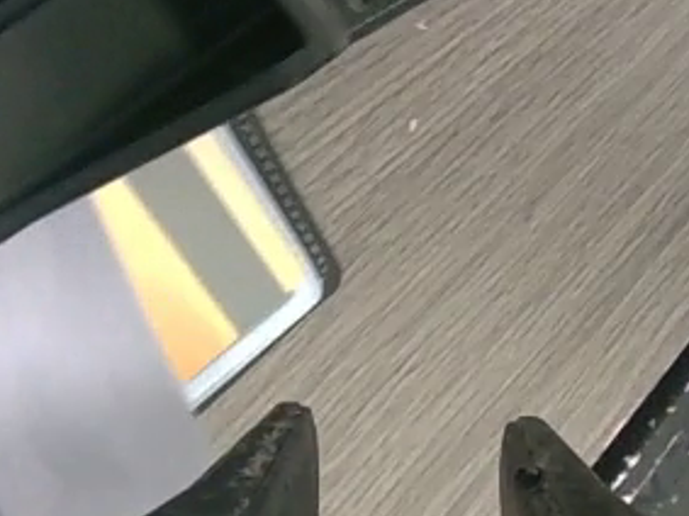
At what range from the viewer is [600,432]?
0.28 metres

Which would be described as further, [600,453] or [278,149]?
[600,453]

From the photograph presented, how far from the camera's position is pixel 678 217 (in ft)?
1.00

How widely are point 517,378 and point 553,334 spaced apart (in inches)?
0.69

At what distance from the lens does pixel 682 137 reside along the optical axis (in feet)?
1.01

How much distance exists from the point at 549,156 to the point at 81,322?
0.449 ft

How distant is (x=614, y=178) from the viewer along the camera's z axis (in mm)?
289

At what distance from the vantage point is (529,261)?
0.27 meters

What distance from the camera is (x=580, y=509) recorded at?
0.10 metres

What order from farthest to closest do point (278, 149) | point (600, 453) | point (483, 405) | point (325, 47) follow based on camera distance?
point (600, 453) → point (483, 405) → point (278, 149) → point (325, 47)

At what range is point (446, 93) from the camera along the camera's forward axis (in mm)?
252

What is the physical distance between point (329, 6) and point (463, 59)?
0.14m

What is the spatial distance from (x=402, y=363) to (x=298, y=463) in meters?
0.12

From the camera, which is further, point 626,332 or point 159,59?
point 626,332

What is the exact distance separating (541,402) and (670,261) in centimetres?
6.7

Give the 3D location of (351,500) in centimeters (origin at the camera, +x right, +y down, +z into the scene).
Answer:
(0.2, 5.4, 23.1)

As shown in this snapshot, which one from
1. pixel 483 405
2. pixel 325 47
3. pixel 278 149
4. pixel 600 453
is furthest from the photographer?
pixel 600 453

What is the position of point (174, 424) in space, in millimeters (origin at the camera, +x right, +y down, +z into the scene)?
(-31, 31, 198)

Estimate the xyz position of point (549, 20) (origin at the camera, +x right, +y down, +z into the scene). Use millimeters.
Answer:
(54, -62, 274)

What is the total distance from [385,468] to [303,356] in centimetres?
3.4

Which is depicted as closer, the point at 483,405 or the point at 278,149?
the point at 278,149

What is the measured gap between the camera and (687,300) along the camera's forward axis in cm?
30.7

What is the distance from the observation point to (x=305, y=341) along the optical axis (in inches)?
8.86
